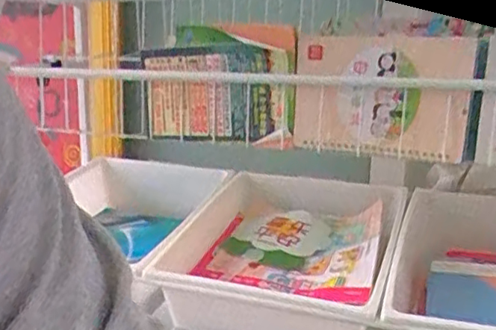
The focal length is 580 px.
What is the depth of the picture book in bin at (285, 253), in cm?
84.8
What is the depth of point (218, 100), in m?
0.749
